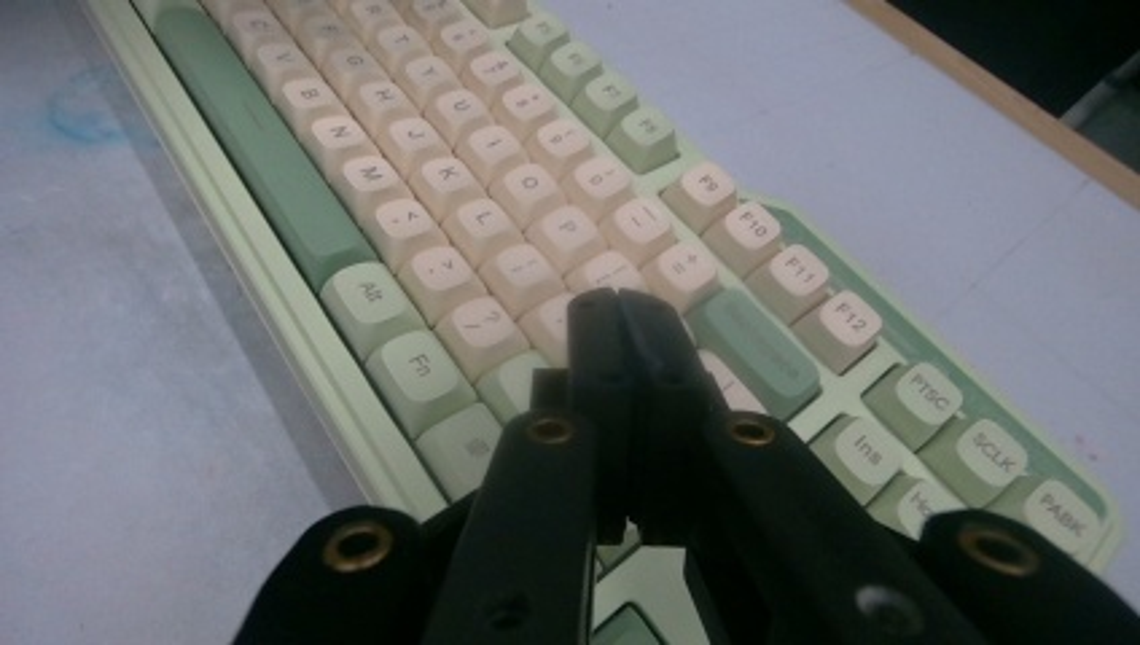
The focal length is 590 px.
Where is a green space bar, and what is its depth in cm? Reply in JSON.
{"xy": [315, 227], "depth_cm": 14.9}
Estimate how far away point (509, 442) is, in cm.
7.0
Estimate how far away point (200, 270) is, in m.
0.166
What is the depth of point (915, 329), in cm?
17.1
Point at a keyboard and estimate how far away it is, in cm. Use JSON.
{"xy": [442, 176], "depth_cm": 16.6}
